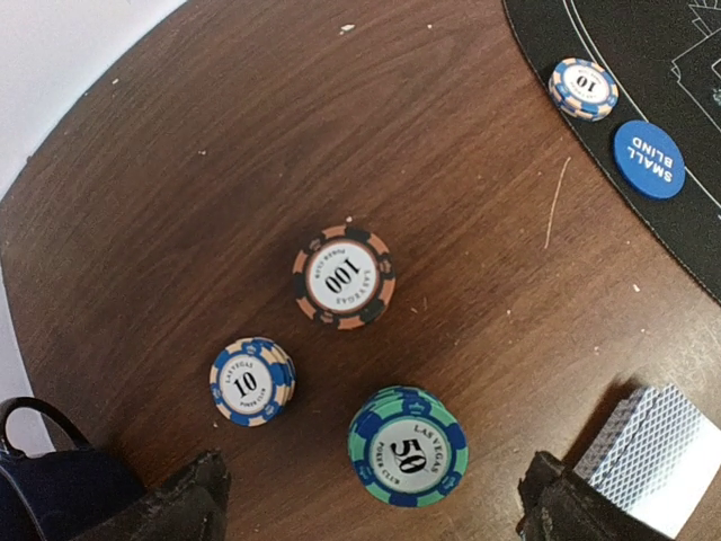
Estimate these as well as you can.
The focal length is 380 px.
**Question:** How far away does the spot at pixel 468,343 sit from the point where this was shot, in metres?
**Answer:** 0.171

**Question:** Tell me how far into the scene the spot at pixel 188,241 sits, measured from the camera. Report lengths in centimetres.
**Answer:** 20.5

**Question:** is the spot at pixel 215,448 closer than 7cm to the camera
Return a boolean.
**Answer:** false

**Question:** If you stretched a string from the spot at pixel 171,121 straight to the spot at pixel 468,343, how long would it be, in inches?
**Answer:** 9.4

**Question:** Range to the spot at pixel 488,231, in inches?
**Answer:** 7.0

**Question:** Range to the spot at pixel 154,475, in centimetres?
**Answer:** 18.3

